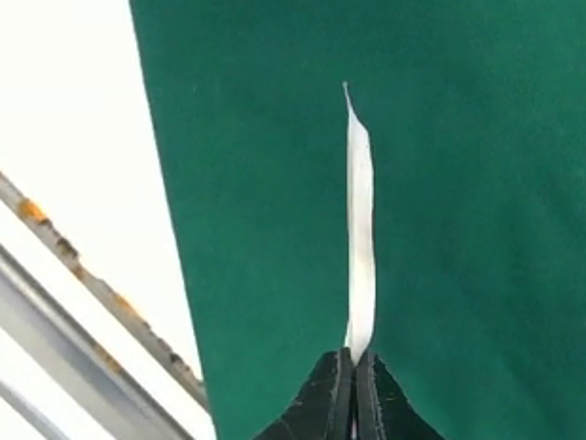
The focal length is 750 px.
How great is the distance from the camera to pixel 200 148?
0.556 feet

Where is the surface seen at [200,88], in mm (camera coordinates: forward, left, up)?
(164, 19, 28)

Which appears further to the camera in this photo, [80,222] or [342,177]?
[80,222]

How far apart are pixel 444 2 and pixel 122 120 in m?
0.075

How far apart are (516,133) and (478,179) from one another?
0.012 m

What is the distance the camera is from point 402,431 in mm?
98

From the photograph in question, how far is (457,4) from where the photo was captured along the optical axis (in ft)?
0.482

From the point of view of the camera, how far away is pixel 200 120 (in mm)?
167

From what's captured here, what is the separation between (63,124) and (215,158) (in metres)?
0.036

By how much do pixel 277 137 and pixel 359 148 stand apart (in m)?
0.018

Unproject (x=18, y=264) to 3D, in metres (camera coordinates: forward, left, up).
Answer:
(0.194, 0.069, -0.012)

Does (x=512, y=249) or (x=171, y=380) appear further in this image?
(x=171, y=380)

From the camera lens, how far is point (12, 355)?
20.5 centimetres

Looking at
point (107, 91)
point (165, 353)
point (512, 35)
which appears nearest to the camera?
point (512, 35)

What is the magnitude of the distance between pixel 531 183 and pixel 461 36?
3.4cm

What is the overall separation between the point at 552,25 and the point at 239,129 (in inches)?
2.68

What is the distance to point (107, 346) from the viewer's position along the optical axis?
19.9cm

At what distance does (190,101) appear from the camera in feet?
0.544

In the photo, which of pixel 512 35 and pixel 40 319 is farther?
pixel 40 319

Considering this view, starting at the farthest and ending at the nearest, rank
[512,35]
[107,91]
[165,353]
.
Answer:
[165,353] → [107,91] → [512,35]

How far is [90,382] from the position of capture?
0.670 ft

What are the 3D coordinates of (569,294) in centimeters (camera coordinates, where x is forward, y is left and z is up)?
(16.5, -6.3, -1.7)

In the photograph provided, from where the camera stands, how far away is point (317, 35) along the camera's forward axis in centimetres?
15.5
